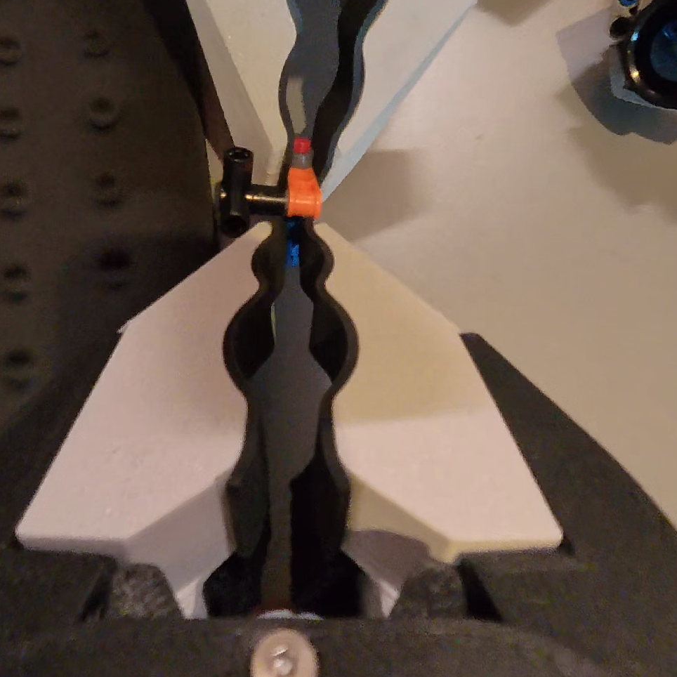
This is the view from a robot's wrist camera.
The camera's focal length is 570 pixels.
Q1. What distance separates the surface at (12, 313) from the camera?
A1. 5.1 inches

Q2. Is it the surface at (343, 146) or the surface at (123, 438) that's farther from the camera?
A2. the surface at (343, 146)

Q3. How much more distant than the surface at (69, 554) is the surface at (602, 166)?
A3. 4.4 inches

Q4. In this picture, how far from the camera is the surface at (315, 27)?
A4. 6.7 inches

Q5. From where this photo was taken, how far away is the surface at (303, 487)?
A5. 5.9 inches

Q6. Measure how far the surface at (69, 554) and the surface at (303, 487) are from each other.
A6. 3.6 inches

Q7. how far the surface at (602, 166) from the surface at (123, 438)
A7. 6.4 inches

